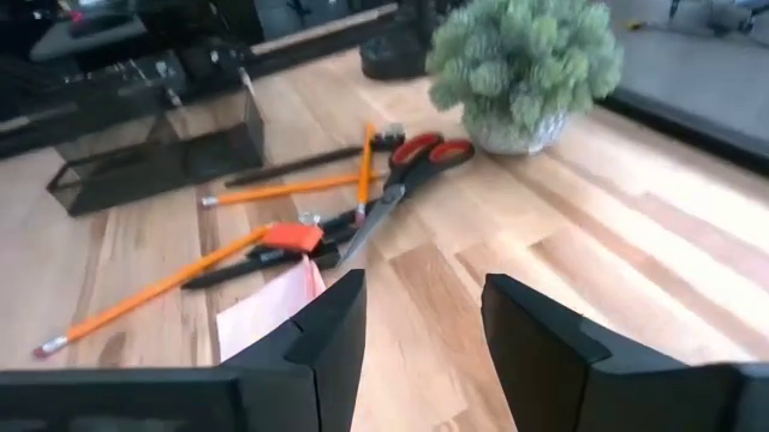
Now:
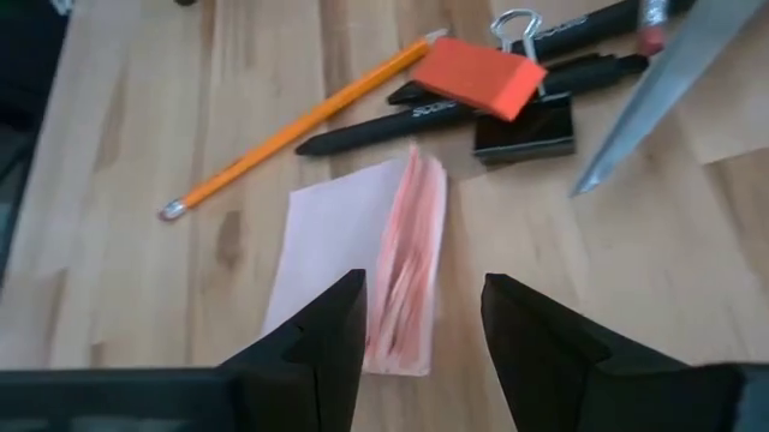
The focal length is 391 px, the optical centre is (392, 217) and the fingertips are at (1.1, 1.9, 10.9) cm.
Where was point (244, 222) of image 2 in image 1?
[128, 339]
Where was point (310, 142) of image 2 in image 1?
[193, 280]
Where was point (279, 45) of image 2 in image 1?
[165, 234]
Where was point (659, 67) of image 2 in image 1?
[368, 218]
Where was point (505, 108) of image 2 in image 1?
[308, 247]
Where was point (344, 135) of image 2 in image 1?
[218, 273]
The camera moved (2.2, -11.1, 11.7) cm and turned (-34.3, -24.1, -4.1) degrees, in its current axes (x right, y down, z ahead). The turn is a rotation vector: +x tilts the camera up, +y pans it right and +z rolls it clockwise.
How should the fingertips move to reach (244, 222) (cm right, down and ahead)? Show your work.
Same point in image 1: (128, 339)
Lens distortion: small
Corrected for the turn = (128, 339) rotated by (34.3, 24.1, 4.1) degrees = (326, 83)
Shift in y = 83 - 222 = -139 px
Pixels from centre = 83 - 217 = -134 px
Depth = (focal length * move down - pixels from centre * move ahead) / shift = (391 * (-11.1) - (-134) * 11.7) / (-139) = (-4340.1 - (-1567.8)) / (-139) = -2772.3 / (-139) = 19.9 cm
Right of the camera = (x - centre x) * depth / focal length = (244 - 392) * 19.9 / 391 = -7.5 cm
Down from the camera = (y - centre y) * depth / focal length = (222 - 217) * 19.9 / 391 = 0.3 cm
From the fingertips = (right, down, depth) - fingertips = (-7.5, 0.3, 19.9) - (1.1, 1.9, 10.9) = (-8.6, -1.6, 9.0) cm
Would the fingertips close on that exact spot? no
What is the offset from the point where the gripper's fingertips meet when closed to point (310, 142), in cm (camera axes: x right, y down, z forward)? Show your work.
Same point in image 1: (193, 280)
Lens distortion: small
Corrected for the turn = (193, 280) rotated by (34.3, 24.1, 4.1) degrees = (372, 28)
Shift in y = 28 - 142 = -114 px
Pixels from centre = 28 - 217 = -189 px
Depth = (focal length * move down - pixels from centre * move ahead) / shift = (391 * (-11.1) - (-189) * 11.7) / (-114) = (-4340.1 - (-2211.3)) / (-114) = -2128.8 / (-114) = 18.7 cm
Right of the camera = (x - centre x) * depth / focal length = (310 - 392) * 18.7 / 391 = -3.9 cm
Down from the camera = (y - centre y) * depth / focal length = (142 - 217) * 18.7 / 391 = -3.6 cm
From the fingertips = (right, down, depth) - fingertips = (-3.9, -3.6, 18.7) - (1.1, 1.9, 10.9) = (-5.0, -5.5, 7.8) cm
Would the fingertips close on that exact spot? no
